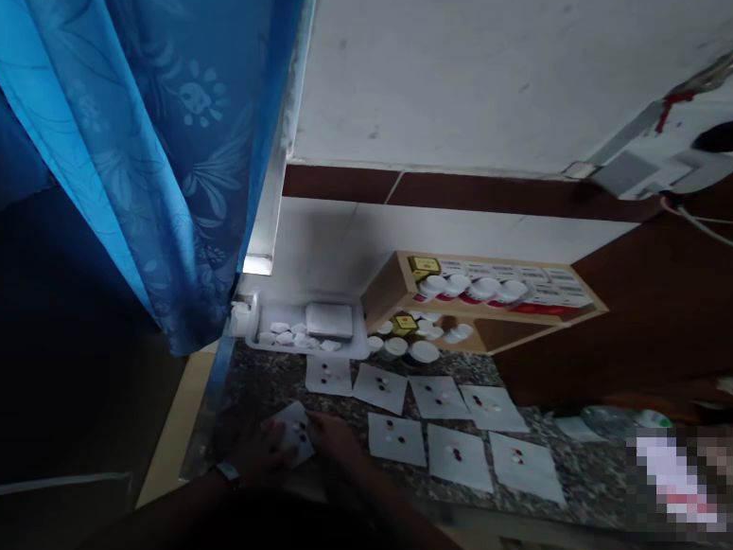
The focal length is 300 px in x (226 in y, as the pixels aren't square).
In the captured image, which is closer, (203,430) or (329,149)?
(329,149)

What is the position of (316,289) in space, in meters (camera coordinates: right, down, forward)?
(-0.119, 0.047, 0.753)

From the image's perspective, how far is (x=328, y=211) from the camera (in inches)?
20.03

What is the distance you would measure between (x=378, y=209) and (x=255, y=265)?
340 millimetres

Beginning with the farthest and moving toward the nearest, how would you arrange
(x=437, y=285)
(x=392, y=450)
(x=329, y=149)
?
(x=392, y=450) → (x=437, y=285) → (x=329, y=149)

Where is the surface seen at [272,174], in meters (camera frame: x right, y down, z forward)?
(-0.153, -0.232, 0.488)

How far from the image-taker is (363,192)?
47.6 cm

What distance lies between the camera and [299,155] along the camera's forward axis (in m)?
0.40

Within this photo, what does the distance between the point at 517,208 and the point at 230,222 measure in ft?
1.40

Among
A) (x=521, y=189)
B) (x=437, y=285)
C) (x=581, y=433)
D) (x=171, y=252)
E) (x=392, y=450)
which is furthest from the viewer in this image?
(x=581, y=433)

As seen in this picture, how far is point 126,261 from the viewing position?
0.47m

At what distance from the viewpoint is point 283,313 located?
30.29 inches

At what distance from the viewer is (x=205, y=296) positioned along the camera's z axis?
2.288 ft

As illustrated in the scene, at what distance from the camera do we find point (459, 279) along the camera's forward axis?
61.0 cm

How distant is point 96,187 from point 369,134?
1.271 feet

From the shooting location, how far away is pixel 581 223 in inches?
24.02

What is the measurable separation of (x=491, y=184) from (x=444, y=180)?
6.4 centimetres

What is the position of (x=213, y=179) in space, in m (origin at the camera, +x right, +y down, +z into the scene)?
(-0.152, -0.133, 0.274)

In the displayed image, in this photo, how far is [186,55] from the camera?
0.16 metres

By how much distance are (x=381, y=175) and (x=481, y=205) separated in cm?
16.7

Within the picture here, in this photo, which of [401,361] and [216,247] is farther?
[401,361]

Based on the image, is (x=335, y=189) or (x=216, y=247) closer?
(x=216, y=247)

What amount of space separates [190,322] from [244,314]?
0.557 feet
